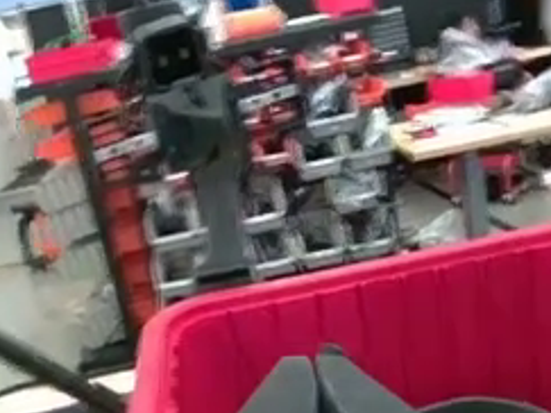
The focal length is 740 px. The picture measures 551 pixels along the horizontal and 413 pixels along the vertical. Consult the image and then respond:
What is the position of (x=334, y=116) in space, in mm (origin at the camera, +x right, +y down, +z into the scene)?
(185, -281, 2388)

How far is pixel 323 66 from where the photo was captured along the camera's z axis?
2408mm

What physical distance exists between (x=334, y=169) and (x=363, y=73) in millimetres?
335

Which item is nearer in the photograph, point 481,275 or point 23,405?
point 481,275

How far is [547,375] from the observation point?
0.563 m

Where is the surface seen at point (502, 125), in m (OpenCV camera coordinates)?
(0.750, -0.262, 2.509)

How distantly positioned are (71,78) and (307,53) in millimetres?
883

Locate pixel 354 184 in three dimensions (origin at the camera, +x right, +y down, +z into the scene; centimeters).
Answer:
(26.0, -6.7, 247.6)

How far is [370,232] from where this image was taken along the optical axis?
8.478ft

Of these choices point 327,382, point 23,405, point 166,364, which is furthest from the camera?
point 23,405

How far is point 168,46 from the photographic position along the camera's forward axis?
59.0 centimetres

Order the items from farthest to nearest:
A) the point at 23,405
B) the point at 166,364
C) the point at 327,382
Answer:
the point at 23,405
the point at 166,364
the point at 327,382

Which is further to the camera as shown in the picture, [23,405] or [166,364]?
[23,405]

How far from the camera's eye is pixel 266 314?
0.544m

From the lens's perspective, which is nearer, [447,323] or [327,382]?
[327,382]

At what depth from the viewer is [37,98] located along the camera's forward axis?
290.6 cm

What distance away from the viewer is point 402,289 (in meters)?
0.547

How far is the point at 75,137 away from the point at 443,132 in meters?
1.319

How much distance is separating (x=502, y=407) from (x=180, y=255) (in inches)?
84.96

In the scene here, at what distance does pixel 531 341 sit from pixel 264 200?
6.471 feet

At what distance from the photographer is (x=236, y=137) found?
57.9 cm

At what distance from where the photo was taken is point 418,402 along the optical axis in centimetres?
56.5
